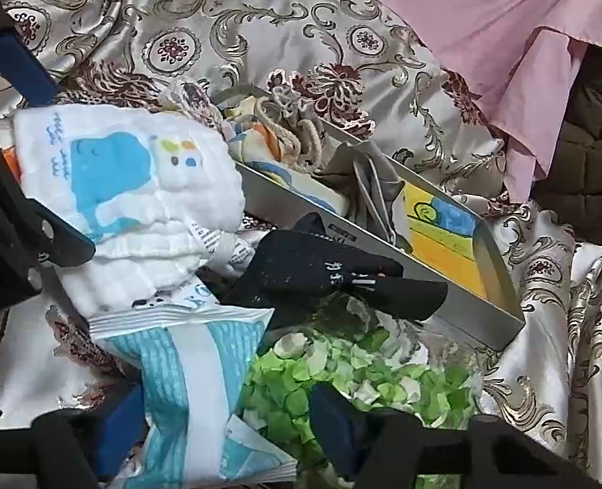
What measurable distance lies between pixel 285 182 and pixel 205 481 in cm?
24.5

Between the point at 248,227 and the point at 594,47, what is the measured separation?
74.0cm

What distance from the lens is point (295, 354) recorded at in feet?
0.654

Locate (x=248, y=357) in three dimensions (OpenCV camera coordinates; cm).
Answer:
(-1.9, 4.1, 16.6)

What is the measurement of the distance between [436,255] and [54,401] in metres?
0.397

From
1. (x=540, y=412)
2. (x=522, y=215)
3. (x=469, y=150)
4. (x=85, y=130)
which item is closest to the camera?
(x=85, y=130)

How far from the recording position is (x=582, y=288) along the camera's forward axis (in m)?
0.448

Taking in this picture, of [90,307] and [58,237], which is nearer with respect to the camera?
[58,237]

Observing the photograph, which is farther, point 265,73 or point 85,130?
point 265,73

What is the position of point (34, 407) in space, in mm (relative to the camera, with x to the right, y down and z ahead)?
(-102, 63, 151)

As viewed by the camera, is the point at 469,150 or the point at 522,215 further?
the point at 522,215

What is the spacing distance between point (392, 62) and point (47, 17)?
445 millimetres

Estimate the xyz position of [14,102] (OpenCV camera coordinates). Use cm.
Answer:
(-19.5, -10.5, 26.8)

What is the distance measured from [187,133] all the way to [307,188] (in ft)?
0.470

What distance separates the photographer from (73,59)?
350 millimetres

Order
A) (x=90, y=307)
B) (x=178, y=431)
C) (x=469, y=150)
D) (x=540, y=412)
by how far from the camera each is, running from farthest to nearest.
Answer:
1. (x=469, y=150)
2. (x=540, y=412)
3. (x=90, y=307)
4. (x=178, y=431)

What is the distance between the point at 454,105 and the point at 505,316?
1.272 feet

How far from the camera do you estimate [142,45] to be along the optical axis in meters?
0.490

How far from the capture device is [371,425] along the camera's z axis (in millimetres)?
92

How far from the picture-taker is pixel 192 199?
0.725 ft

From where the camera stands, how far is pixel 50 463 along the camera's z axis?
61 mm

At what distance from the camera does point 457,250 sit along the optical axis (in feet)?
1.670

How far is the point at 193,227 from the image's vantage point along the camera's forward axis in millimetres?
219
